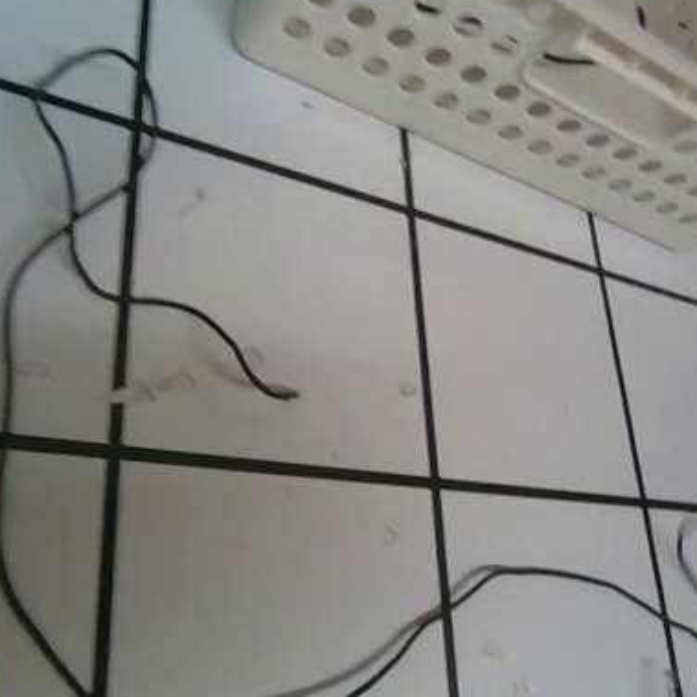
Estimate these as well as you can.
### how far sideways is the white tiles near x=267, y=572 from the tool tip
0.8 inches to the left.

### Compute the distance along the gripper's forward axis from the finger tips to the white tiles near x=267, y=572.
Approx. 3.2 inches.

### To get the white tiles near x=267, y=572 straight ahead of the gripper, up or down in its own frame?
Down.

